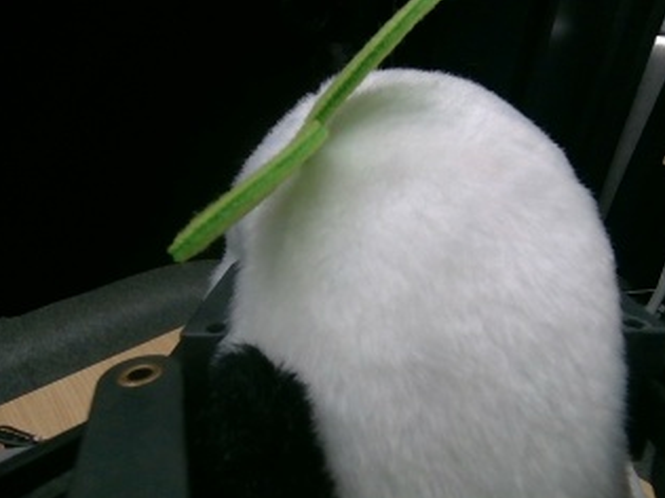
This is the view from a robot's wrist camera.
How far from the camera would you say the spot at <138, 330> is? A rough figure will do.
~5 feet
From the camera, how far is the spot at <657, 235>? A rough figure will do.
~6 feet
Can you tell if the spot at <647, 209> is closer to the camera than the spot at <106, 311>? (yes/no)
no
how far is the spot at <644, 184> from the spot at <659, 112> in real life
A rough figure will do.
~1 foot
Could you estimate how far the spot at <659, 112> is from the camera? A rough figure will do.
~5 feet
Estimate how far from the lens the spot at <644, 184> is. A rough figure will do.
~6 feet
